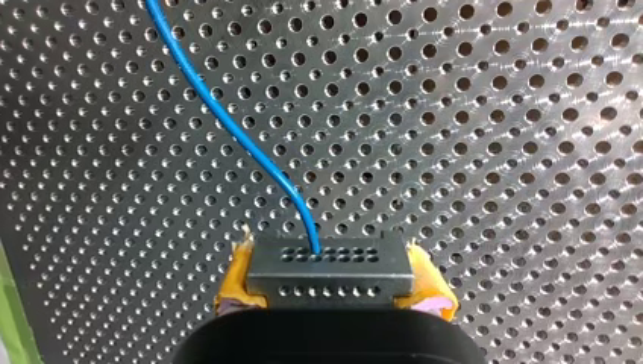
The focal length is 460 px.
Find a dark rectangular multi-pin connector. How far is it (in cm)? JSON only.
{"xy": [358, 275], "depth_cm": 11.0}
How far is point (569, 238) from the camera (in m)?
0.30
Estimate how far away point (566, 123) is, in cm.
26.9
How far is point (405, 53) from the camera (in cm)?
27.3
